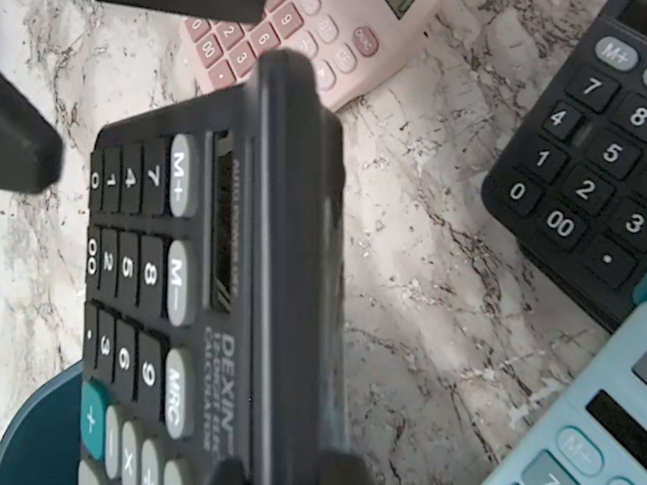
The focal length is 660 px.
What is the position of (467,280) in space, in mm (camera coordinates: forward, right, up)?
(325, 67, -14)

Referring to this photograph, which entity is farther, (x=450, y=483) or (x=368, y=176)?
(x=368, y=176)

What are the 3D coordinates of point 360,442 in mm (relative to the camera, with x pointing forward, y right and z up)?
(324, 16, -83)

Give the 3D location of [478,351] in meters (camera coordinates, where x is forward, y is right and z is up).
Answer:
(0.317, 0.069, -0.043)

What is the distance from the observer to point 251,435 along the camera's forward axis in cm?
10.0

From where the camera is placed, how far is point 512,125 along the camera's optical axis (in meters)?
0.33

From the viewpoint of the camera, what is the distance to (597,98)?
0.916 feet

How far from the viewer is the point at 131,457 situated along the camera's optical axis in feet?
0.54

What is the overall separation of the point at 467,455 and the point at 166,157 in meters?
0.21

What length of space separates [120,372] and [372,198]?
7.72 inches

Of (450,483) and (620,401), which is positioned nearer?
(620,401)

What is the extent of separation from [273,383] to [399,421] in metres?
0.23

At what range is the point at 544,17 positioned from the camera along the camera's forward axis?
1.115 ft

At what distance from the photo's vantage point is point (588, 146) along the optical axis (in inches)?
11.14

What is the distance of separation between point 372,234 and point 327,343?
0.795ft

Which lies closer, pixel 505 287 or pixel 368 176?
pixel 505 287

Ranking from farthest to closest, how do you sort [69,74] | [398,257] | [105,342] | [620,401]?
[69,74] → [398,257] → [620,401] → [105,342]

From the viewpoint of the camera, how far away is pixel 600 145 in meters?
0.28

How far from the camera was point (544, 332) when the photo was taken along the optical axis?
30.9cm

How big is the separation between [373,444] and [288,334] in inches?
9.25

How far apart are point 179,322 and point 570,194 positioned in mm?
195

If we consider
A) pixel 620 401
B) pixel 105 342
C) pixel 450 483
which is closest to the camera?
pixel 105 342

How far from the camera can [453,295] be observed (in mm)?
325
